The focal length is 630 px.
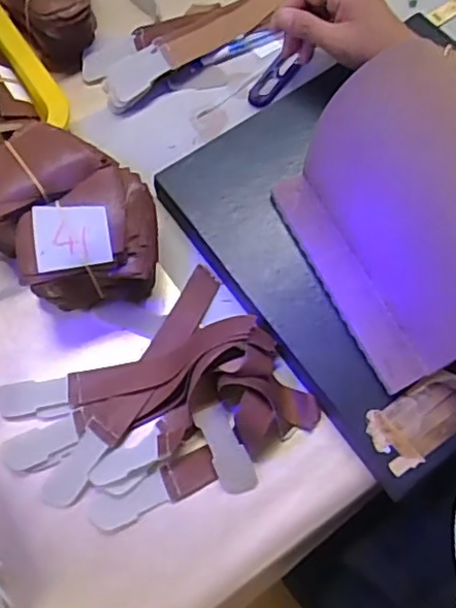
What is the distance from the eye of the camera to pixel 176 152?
553mm

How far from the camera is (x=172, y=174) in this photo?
513mm

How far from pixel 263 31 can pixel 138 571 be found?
1.528 feet

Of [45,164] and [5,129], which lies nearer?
[45,164]

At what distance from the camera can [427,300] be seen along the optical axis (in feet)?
1.417

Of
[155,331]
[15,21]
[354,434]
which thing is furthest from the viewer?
[15,21]

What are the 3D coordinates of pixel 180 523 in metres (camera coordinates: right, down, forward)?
(-0.033, 0.150, 0.450)

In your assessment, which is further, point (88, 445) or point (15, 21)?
point (15, 21)

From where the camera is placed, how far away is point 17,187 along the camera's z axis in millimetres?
449

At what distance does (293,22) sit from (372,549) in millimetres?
414

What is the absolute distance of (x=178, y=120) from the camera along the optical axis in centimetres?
56.2

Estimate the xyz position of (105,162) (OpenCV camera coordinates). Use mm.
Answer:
(-91, -105, 468)

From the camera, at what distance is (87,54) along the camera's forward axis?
57.0cm

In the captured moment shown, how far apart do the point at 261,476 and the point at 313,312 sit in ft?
0.404

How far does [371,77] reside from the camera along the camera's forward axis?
0.400m

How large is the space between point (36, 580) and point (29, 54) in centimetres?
42.0

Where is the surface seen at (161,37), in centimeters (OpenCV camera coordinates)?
(-6.0, -23.9, 55.7)

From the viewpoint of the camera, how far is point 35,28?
1.767 ft

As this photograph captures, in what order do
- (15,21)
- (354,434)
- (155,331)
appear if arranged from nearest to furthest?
(354,434) → (155,331) → (15,21)

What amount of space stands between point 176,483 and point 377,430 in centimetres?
14.5

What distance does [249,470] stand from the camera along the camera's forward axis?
0.456m

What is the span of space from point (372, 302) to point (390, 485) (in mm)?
126
